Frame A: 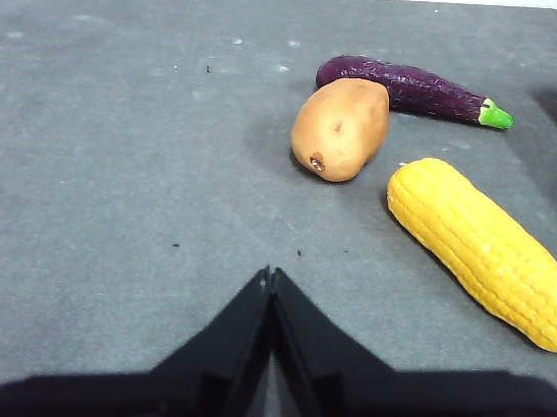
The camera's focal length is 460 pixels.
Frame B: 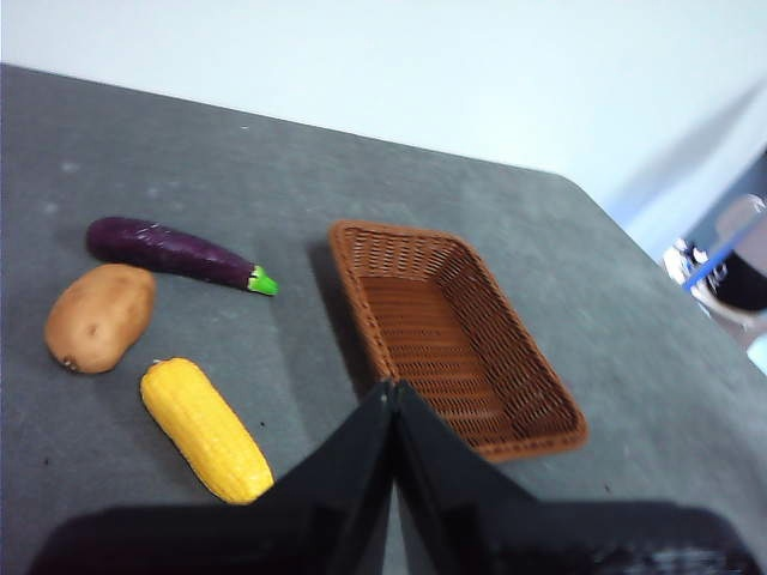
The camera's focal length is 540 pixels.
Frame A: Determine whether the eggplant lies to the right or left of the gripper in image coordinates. right
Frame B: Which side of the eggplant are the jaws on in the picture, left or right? right
